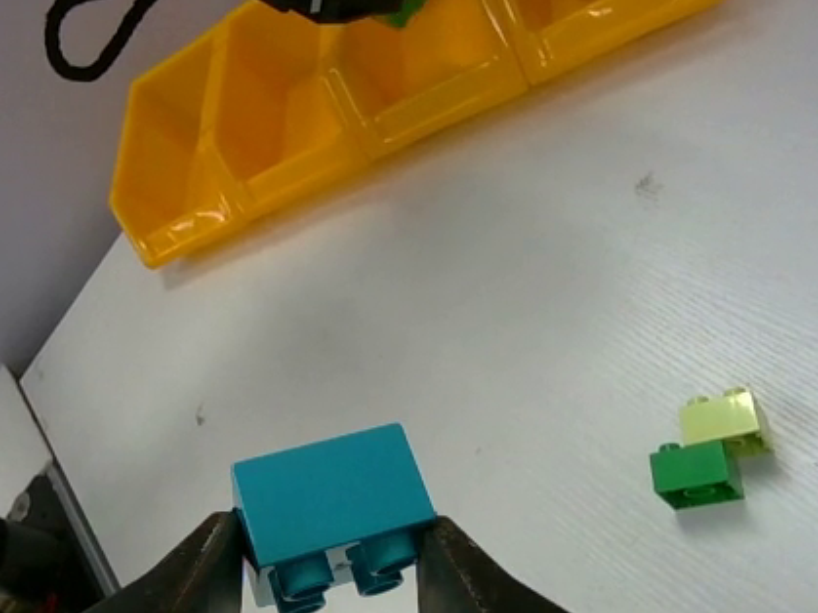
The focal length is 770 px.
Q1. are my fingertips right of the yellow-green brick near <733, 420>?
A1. no

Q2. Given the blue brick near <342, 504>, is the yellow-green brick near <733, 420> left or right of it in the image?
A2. right

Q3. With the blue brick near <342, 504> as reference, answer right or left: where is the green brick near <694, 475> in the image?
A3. right

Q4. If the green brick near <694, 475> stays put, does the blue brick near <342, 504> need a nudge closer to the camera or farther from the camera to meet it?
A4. farther

